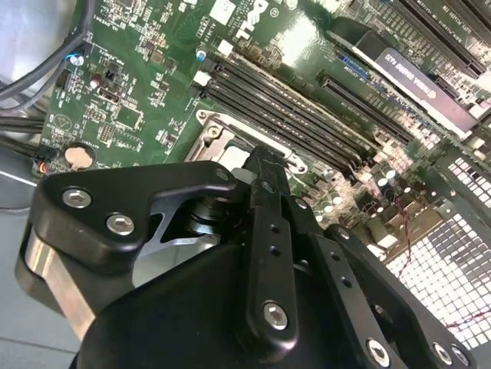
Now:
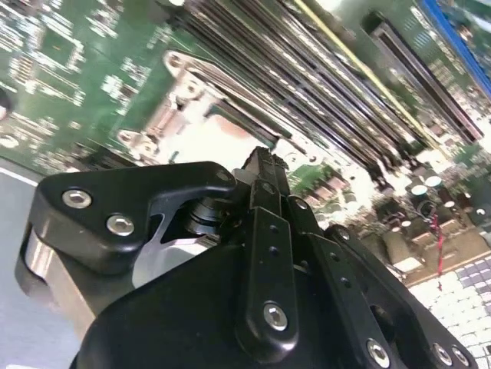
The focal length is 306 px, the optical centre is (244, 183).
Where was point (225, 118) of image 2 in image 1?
[238, 148]
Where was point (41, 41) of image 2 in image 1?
[118, 114]
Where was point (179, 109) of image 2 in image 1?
[207, 146]
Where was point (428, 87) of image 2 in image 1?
[366, 112]
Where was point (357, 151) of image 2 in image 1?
[331, 160]
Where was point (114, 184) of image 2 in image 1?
on the gripper
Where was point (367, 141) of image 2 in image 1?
[336, 151]
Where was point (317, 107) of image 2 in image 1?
[298, 133]
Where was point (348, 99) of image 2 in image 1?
[318, 125]
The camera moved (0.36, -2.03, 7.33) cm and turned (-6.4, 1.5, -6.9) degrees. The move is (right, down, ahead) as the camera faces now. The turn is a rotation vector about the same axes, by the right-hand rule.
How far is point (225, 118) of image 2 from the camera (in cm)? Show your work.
In image 1: (238, 148)
Lens distortion: small
Corrected for the turn = (238, 148) rotated by (6.4, -1.5, 6.9) degrees = (236, 112)
Shift in x = 236 - 225 = 11 px
Pixels from centre = 236 - 244 = -8 px
Depth = (focal length · move right - pixels from centre · move ahead) / shift = (306 · 0.36 - (-8) · 7.33) / 11 = (110.16 - (-58.64)) / 11 = 168.8 / 11 = 15.3 cm
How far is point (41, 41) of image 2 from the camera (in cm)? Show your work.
In image 1: (118, 114)
Lens distortion: small
Corrected for the turn = (118, 114) rotated by (6.4, -1.5, 6.9) degrees = (116, 60)
Shift in x = 116 - 41 = 75 px
Pixels from centre = 116 - 244 = -128 px
Depth = (focal length · move right - pixels from centre · move ahead) / shift = (306 · 0.36 - (-128) · 7.33) / 75 = (110.16 - (-938.24)) / 75 = 1048.4 / 75 = 14.0 cm
